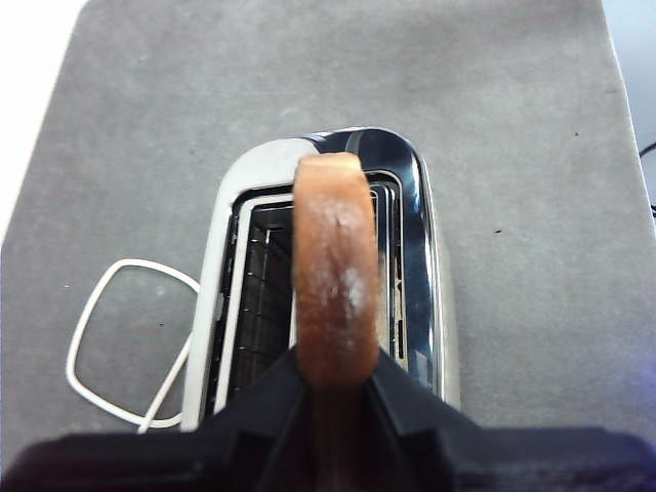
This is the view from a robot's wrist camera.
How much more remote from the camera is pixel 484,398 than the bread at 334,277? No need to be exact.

310 mm

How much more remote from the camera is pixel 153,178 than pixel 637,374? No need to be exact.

242 mm

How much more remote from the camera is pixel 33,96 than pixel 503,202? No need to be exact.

263 mm

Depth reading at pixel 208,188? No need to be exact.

582 mm

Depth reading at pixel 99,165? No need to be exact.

656 mm

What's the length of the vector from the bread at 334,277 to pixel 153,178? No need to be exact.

585 mm

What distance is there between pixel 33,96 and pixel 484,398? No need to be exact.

767 mm

